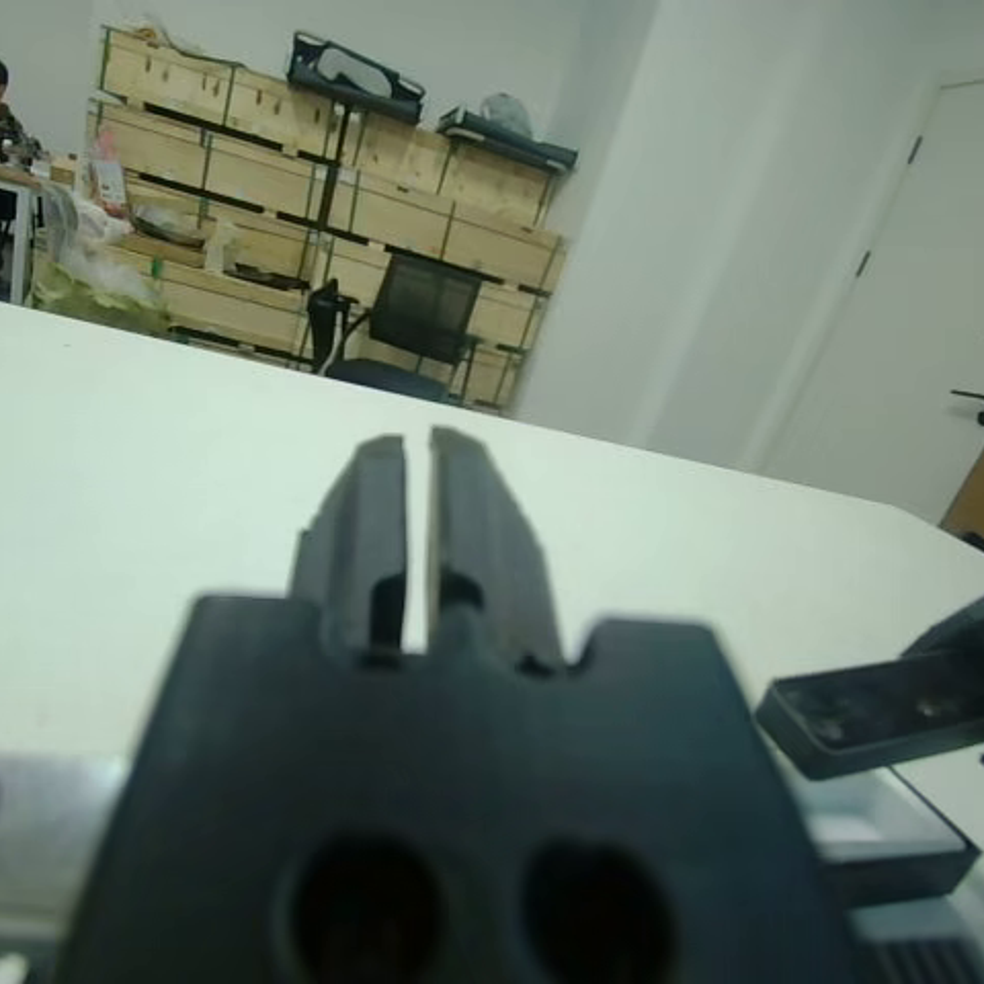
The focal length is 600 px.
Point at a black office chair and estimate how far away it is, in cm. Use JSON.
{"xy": [415, 324], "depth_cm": 232.8}
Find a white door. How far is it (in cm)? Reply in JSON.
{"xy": [970, 285], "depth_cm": 203.2}
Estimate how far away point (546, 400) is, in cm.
268.3
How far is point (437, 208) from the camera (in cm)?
246.8
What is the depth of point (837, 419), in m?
2.42
